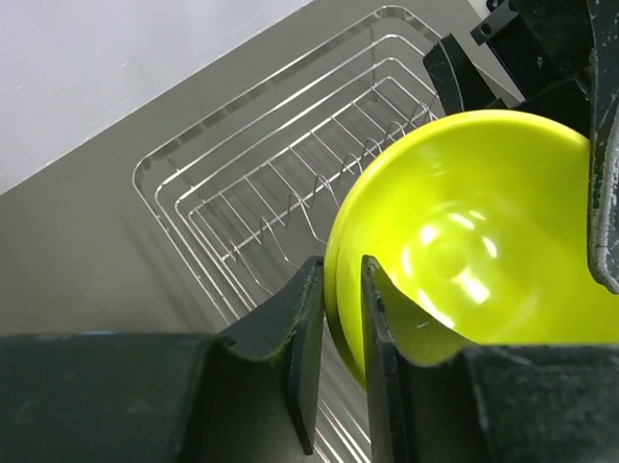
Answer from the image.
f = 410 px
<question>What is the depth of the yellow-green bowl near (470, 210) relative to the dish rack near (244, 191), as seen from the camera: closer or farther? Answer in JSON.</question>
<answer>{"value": "closer"}</answer>
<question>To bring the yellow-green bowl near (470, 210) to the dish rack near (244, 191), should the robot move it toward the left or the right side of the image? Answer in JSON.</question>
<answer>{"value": "left"}</answer>
